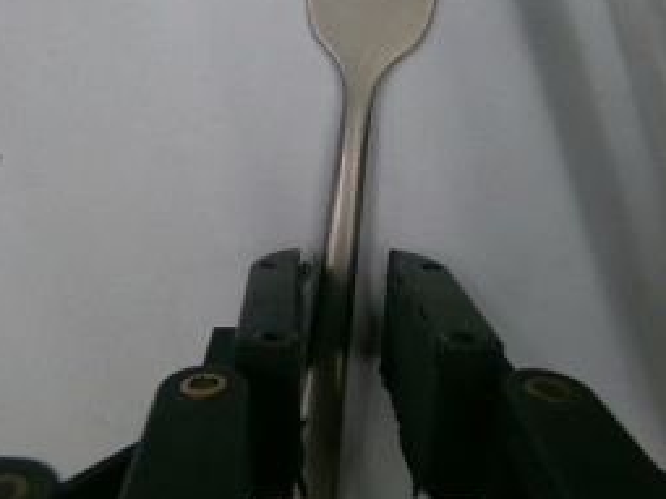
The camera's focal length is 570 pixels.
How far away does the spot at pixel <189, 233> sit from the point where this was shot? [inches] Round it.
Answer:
4 in.
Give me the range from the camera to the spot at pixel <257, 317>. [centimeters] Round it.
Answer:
7 cm.
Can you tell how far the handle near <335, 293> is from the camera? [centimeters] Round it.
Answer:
9 cm.
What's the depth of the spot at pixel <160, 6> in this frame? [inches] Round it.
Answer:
4 in.
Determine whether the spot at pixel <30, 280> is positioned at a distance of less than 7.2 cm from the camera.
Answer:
No.
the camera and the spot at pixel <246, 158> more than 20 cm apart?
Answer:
No.
